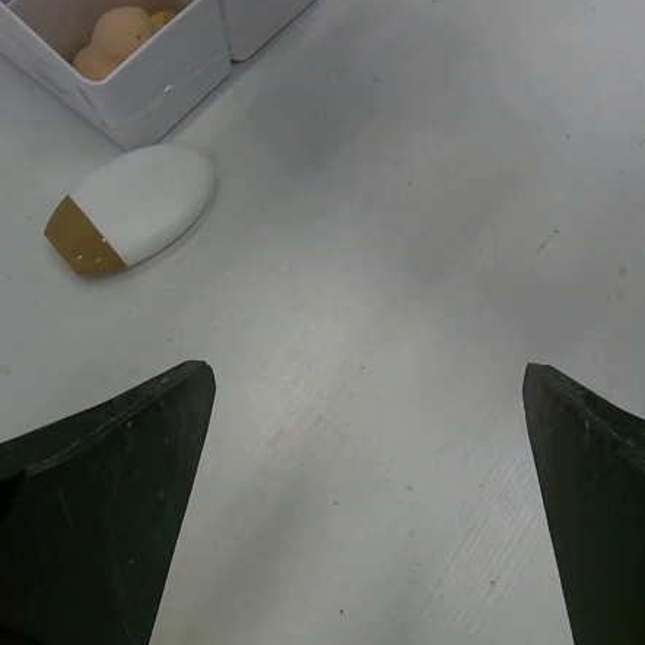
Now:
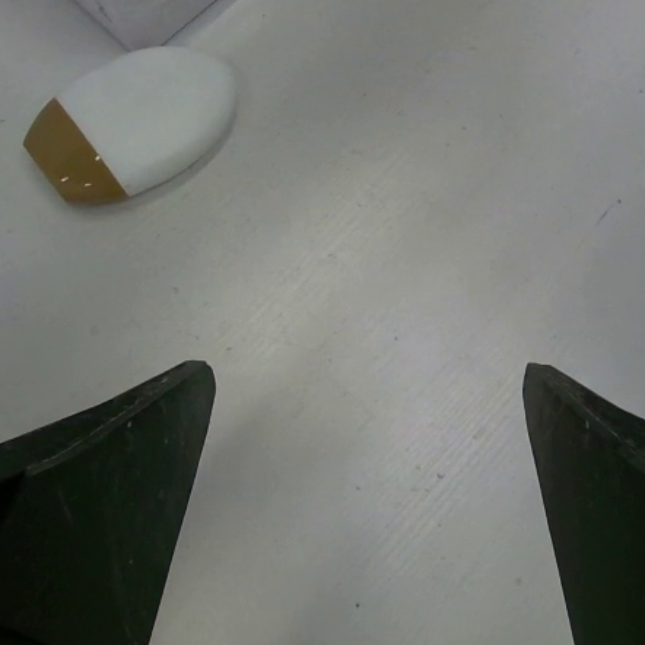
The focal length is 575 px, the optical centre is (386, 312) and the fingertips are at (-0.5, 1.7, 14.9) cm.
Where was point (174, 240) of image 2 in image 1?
[168, 300]
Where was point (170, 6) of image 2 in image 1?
[156, 114]
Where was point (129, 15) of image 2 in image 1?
[123, 125]
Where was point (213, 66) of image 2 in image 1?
[194, 157]
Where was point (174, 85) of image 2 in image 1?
[162, 174]
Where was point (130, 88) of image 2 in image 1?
[127, 180]
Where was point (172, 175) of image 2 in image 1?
[164, 246]
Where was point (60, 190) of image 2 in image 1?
[74, 267]
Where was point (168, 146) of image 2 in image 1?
[159, 223]
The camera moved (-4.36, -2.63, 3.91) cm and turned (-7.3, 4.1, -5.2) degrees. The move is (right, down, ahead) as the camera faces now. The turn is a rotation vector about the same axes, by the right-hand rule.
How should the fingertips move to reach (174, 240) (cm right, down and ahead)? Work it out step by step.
In image 1: (168, 300)
Lens distortion: small
Corrected for the turn = (168, 300) rotated by (7.3, -4.1, 5.2) degrees = (122, 202)
Shift in x = 122 − 174 = -52 px
Pixels from centre = 122 − 386 = -264 px
Depth = (focal length × move right − pixels from centre × move ahead) / shift = (575 × (-4.36) − (-264) × 3.91) / (-52) = (-2507 − (-1032.24)) / (-52) = -1474.76 / (-52) = 28.4 cm
Right of the camera = (x − centre x) × depth / focal length = (174 − 386) × 28.4 / 575 = -10.5 cm
Down from the camera = (y − centre y) × depth / focal length = (240 − 312) × 28.4 / 575 = -3.6 cm
Offset = (right, down, depth) − fingertips = (-10.5, -3.6, 28.4) − (-0.5, 1.7, 14.9) = (-10.0, -5.3, 13.5) cm
Would the fingertips close on that exact spot? no
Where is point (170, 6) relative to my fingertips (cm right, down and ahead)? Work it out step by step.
In image 1: (156, 114)
Lens distortion: small
Corrected for the turn = (156, 114) rotated by (7.3, -4.1, 5.2) degrees = (116, -5)
Shift in x = 116 − 170 = -54 px
Pixels from centre = 116 − 386 = -270 px
Depth = (focal length × move right − pixels from centre × move ahead) / shift = (575 × (-4.36) − (-270) × 3.91) / (-54) = (-2507 − (-1055.7)) / (-54) = -1451.3 / (-54) = 26.9 cm
Right of the camera ≈ -10.2 cm
Down from the camera ≈ -14.5 cm
Offset = (right, down, depth) − fingertips = (-10.2, -14.5, 26.9) − (-0.5, 1.7, 14.9) = (-9.7, -16.2, 12.0) cm
Would the fingertips close on that exact spot? no
